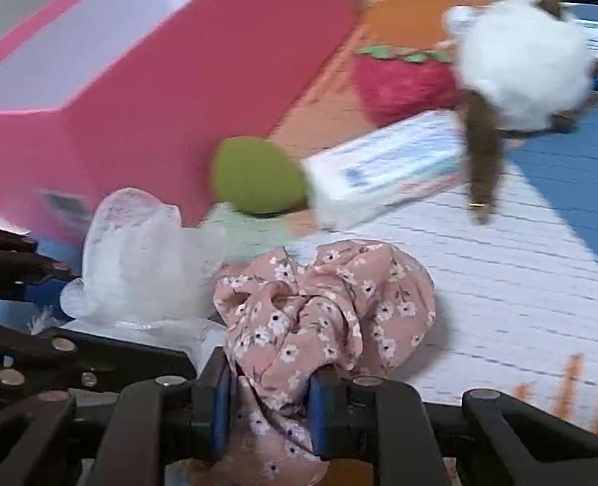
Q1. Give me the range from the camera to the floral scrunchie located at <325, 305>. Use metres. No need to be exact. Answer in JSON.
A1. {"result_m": 0.14}

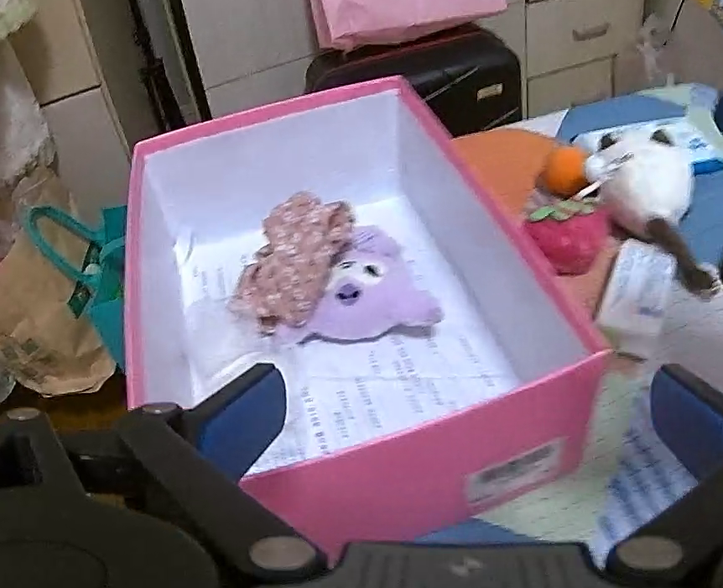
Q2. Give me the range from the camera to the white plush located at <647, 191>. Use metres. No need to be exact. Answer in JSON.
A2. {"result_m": 0.41}

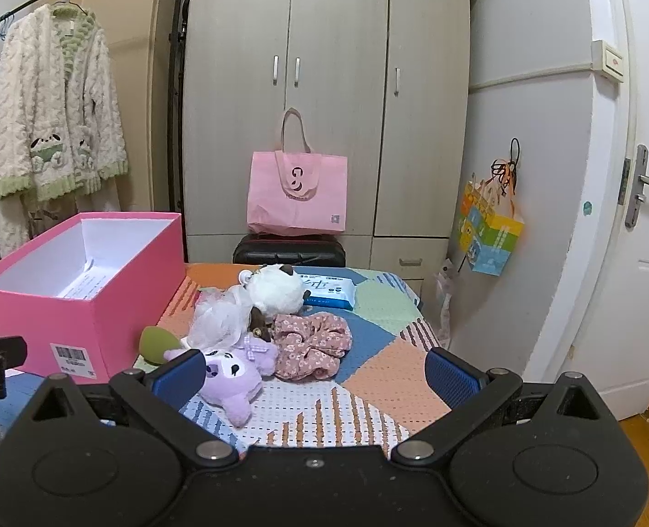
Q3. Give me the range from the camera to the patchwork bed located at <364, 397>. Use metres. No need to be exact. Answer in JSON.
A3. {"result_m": 0.32}

